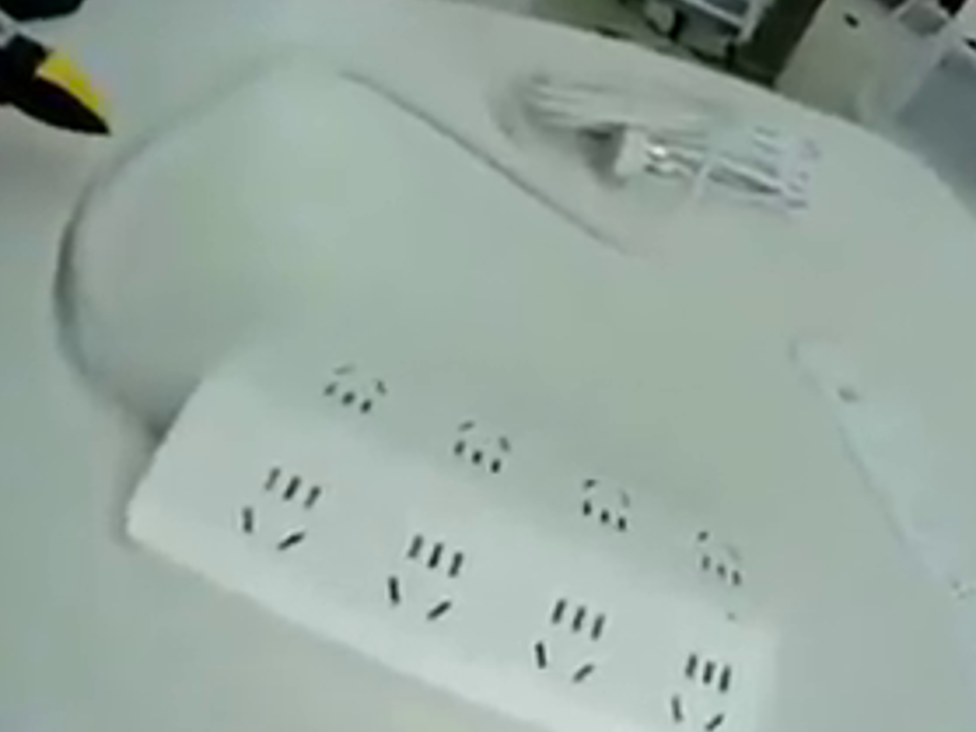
Q: Width of the white power strip please.
A: 7.2 cm
Q: For this image, determine the depth of the white power strip.
A: 21.0 cm
Q: please estimate depth for the flat white bar
A: 34.9 cm
